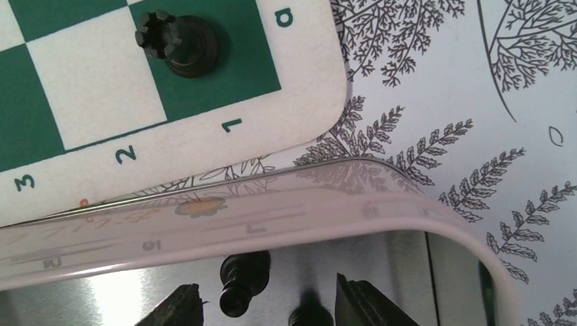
<question>Tell which is farther away: the black rook at (x=184, y=47) or the point at (x=142, y=248).</question>
<answer>the black rook at (x=184, y=47)</answer>
<question>Give me the range from the camera to the tin at (x=247, y=214). A rough figure will do.</question>
<answer>around 8 centimeters</answer>
<question>Compute the depth of the point at (x=536, y=278) in camera coordinates. A rough figure will do.</question>
<answer>around 12 centimeters</answer>
<question>Depth to the point at (x=544, y=17), please. A rough figure will do.</question>
<answer>around 10 centimeters</answer>
<question>What depth would a depth sensor at the camera report for the point at (x=133, y=22)? A rough figure will do.</question>
<answer>around 11 centimeters</answer>
